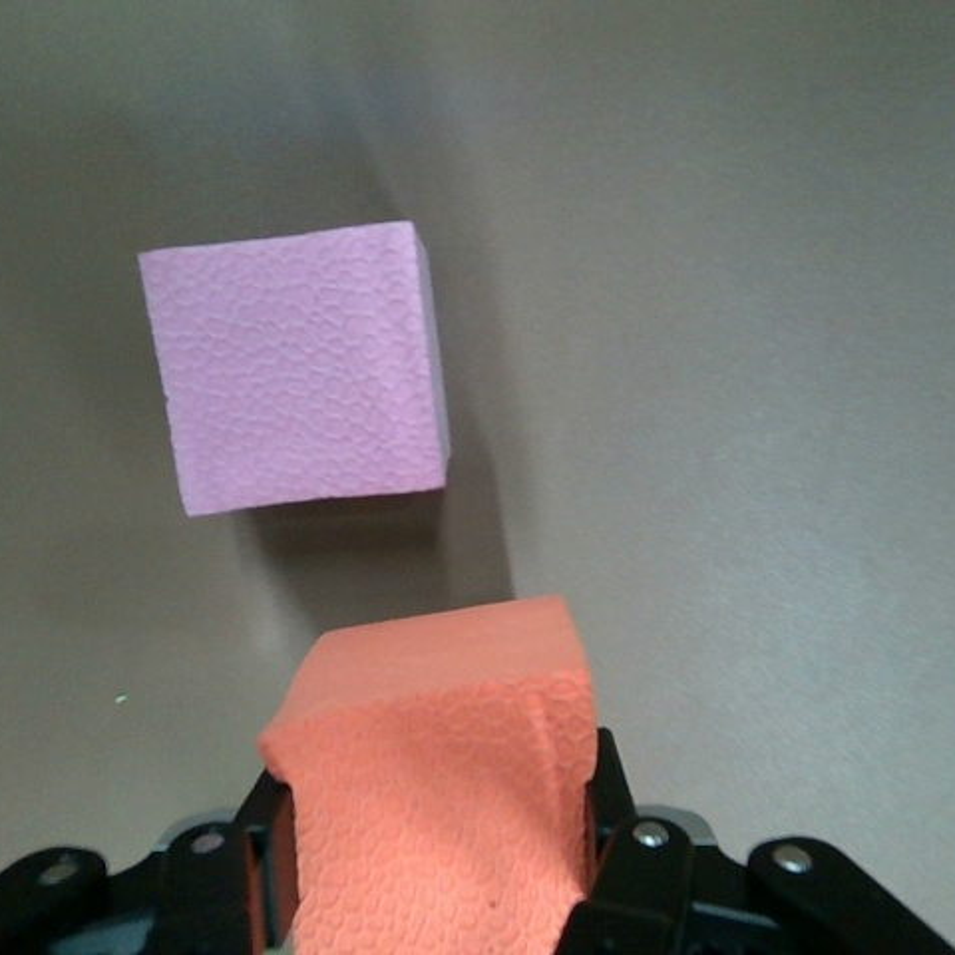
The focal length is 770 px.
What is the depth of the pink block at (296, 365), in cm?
17.1
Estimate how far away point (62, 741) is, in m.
0.258
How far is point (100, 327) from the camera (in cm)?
23.5
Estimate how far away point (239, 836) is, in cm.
11.5
